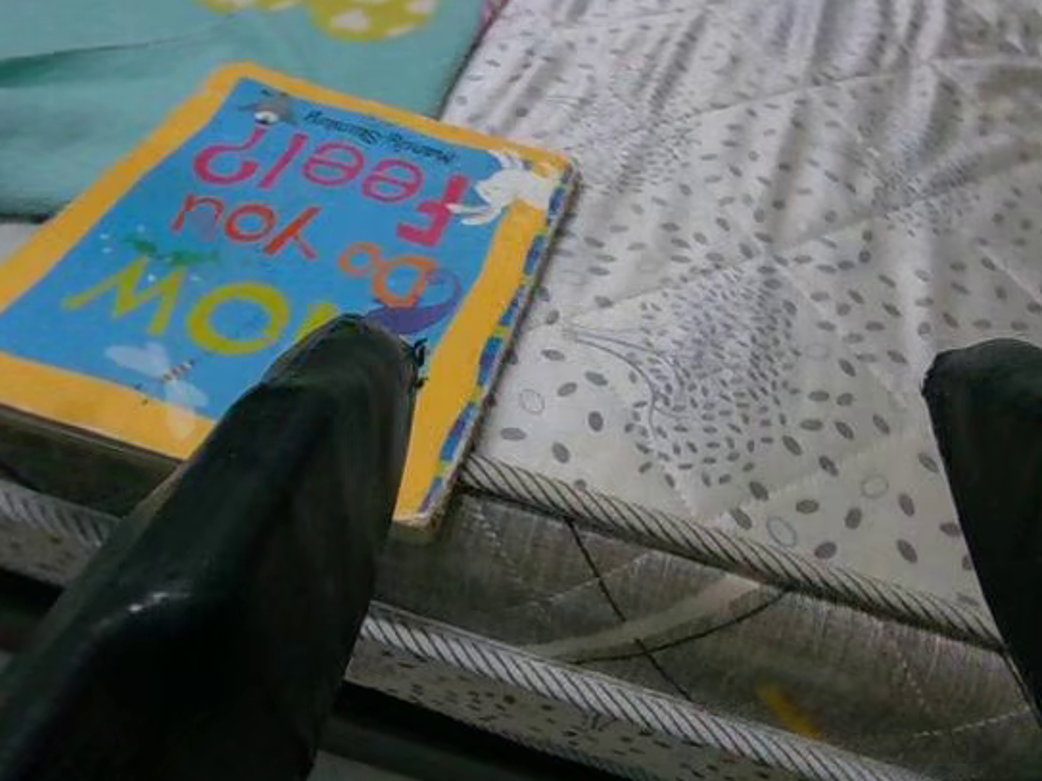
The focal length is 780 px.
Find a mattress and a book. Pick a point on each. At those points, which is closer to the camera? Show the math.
Mattress: pixel (864, 260), depth ≈ 35.2 cm
Book: pixel (269, 267), depth ≈ 28.4 cm
Comparison: 28.4 < 35.2
Closer: book
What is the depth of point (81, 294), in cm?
26.1
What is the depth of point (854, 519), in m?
0.269
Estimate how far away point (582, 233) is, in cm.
33.8
